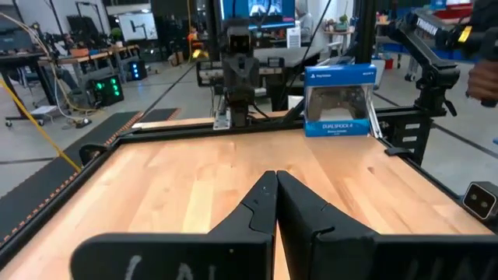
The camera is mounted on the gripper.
With the gripper opened to 40 centimeters, will the blue box at 338,84 fit between the fingers? Return a boolean.

true

How far away does the blue box at 338,84 sit from the point where this was shot in centimetres? Tell me briefly.

64.0 centimeters, roughly.

